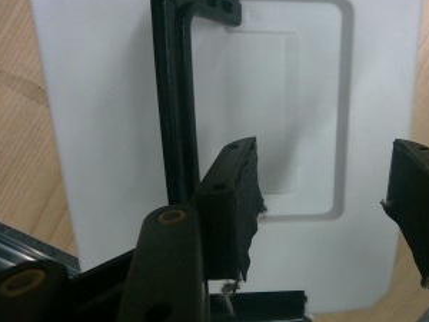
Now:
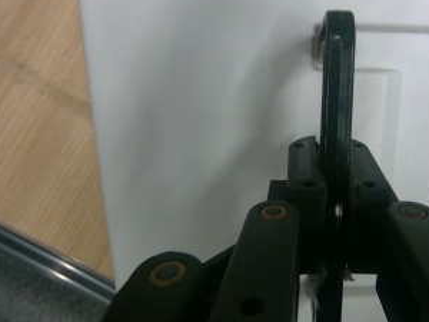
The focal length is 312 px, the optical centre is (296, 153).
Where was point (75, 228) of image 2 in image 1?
[8, 195]
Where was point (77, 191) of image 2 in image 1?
[10, 160]
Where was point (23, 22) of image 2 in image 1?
out of view
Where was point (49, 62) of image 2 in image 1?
out of view
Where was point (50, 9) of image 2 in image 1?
out of view
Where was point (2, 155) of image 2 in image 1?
out of view
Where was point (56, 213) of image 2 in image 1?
out of view
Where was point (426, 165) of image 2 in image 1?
[318, 137]
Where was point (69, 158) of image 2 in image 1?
[1, 129]
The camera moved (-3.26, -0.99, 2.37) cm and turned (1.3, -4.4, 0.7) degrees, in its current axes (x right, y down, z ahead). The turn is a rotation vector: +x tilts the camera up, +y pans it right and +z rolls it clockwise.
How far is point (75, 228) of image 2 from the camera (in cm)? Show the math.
Match in image 1: (8, 195)
Lens distortion: small
With the camera's turn undone = (8, 195) rotated by (-1.3, 4.4, -0.7) degrees = (49, 202)
Parallax in x = 49 - 75 = -26 px
Pixels from centre = 49 - 296 = -247 px
Depth = (focal length * move right - pixels from centre * move ahead) / parallax = (312 * (-3.26) - (-247) * 2.37) / (-26) = (-1017.12 - (-585.39)) / (-26) = -431.73 / (-26) = 16.6 cm
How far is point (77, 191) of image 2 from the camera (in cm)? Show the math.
Match in image 1: (10, 160)
Lens distortion: small
With the camera's turn undone = (10, 160) rotated by (-1.3, 4.4, -0.7) degrees = (51, 170)
Parallax in x = 51 - 77 = -26 px
Pixels from centre = 51 - 296 = -245 px
Depth = (focal length * move right - pixels from centre * move ahead) / parallax = (312 * (-3.26) - (-245) * 2.37) / (-26) = (-1017.12 - (-580.65)) / (-26) = -436.47 / (-26) = 16.8 cm
